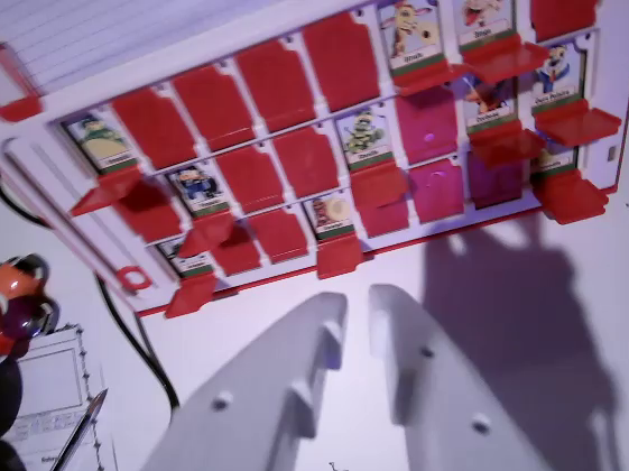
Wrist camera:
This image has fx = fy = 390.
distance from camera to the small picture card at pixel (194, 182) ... 21.1 cm
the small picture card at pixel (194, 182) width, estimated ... 2.6 cm
